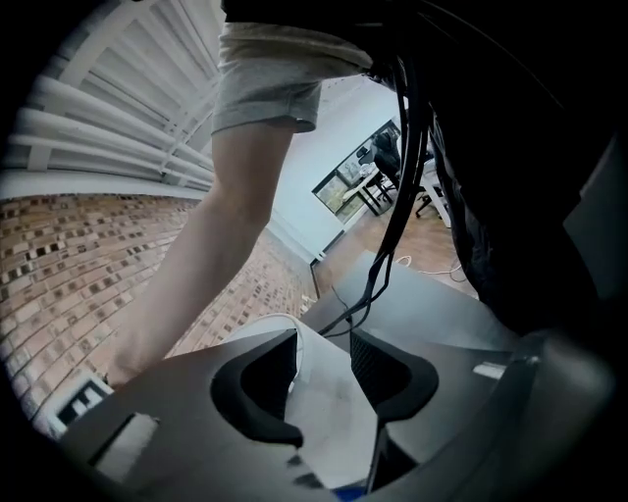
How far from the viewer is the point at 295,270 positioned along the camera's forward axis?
2.595 meters

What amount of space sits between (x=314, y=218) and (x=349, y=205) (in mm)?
978

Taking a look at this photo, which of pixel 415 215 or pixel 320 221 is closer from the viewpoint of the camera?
pixel 415 215

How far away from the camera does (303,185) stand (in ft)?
10.748

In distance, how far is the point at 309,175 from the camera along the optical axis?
10.655 ft

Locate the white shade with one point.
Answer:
(329,406)

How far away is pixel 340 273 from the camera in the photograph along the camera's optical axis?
8.032 ft

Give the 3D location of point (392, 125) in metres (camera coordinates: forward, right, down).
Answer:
(3.146, 2.114, -3.566)

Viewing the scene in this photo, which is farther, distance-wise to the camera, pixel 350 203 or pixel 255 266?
pixel 350 203

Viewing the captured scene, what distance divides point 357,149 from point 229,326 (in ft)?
13.879

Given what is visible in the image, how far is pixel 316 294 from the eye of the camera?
2.364m

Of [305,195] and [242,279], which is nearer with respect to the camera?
[242,279]

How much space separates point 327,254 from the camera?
353.6cm

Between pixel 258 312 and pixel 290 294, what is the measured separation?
0.676m

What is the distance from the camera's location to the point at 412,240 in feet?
5.298

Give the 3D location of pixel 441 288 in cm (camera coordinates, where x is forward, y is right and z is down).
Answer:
(34.5, 35.1, 10.4)

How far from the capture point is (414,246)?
5.020 ft

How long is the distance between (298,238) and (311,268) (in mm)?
762
